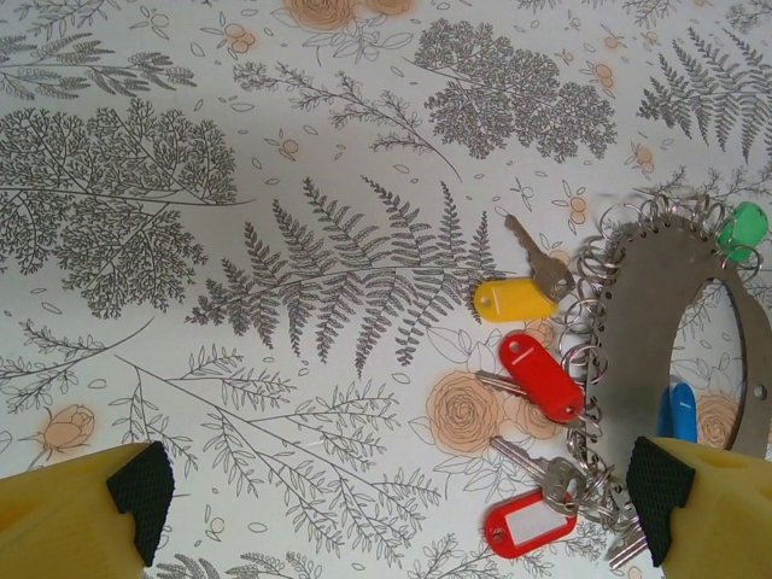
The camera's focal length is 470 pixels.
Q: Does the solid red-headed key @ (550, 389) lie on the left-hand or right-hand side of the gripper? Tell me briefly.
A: Right, that's it.
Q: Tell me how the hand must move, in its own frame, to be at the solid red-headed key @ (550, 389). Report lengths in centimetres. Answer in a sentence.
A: Using the gripper's own axes, the move from the fingertips to the solid red-headed key @ (550, 389) is 7.6 centimeters right, 7.1 centimeters down and 11.5 centimeters forward.
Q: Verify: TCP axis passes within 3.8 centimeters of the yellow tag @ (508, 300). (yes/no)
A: no
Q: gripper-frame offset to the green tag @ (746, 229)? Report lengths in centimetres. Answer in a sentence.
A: Measured from the fingertips in the end effector's frame, the green tag @ (746, 229) lies 22.0 centimeters right, 2.1 centimeters down and 21.0 centimeters forward.
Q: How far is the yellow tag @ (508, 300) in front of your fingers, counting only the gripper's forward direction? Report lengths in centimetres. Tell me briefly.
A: Approx. 14.4 centimeters.
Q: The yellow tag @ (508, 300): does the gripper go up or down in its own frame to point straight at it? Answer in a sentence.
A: For pointing at the yellow tag @ (508, 300), the required vertical shift in the gripper frame is down.
